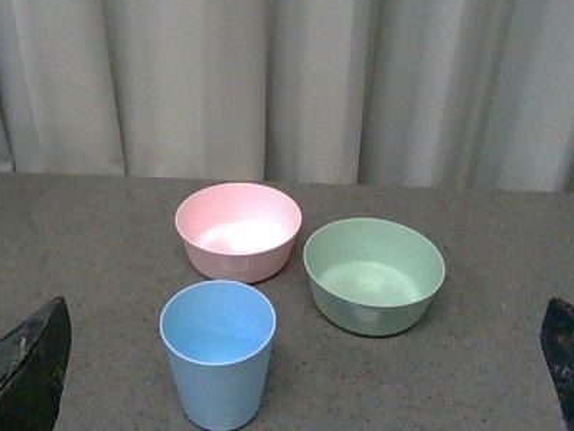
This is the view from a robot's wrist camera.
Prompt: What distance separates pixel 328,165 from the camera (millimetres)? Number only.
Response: 697

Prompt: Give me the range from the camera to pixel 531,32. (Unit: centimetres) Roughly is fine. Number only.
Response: 64

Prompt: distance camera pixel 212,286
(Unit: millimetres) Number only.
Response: 415

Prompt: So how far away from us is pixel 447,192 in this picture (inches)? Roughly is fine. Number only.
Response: 28

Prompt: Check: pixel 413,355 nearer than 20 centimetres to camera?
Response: No.

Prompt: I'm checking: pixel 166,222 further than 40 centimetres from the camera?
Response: Yes.

